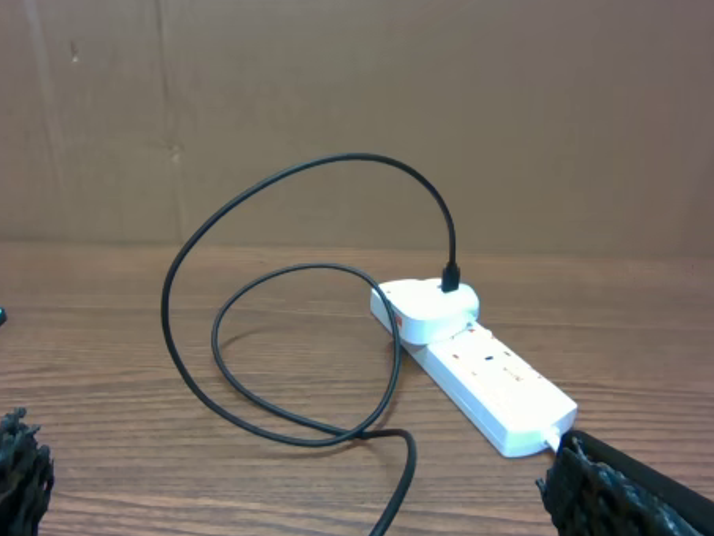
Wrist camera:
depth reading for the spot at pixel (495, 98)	0.570 m.
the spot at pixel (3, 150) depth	0.569 m.
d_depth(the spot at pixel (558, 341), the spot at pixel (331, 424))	0.115 m.
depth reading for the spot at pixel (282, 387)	0.390 m.
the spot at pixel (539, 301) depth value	0.537 m.
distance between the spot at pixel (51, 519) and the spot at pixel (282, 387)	0.173 m.
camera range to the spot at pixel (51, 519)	0.272 m.
